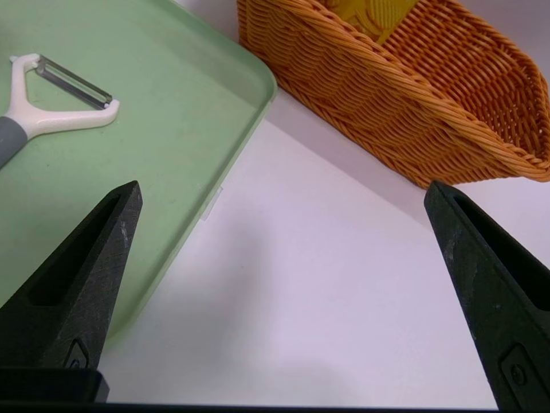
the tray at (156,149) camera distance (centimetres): 23.6
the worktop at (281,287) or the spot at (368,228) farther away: spot at (368,228)
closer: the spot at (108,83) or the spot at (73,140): spot at (73,140)
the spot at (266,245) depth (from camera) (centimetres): 24.1
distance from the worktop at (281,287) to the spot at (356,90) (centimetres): 16.0
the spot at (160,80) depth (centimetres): 26.8
